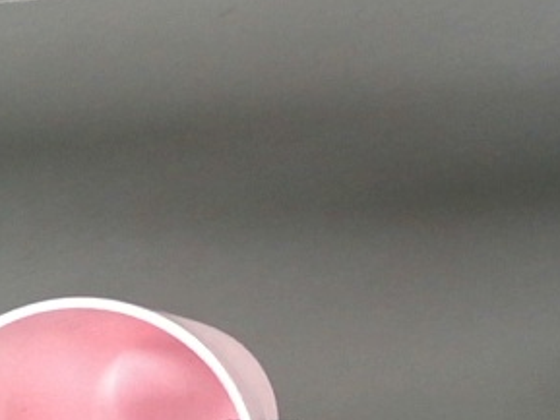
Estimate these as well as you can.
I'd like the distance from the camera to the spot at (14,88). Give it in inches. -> Roughly 23.0 in.
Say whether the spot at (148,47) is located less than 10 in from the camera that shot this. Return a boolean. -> False
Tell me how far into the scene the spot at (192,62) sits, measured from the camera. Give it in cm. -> Roughly 56.1 cm.
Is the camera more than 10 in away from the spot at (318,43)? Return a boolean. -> True
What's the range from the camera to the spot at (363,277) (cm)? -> Roughly 53.1 cm.
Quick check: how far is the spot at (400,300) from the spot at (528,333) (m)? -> Roughly 0.090 m.
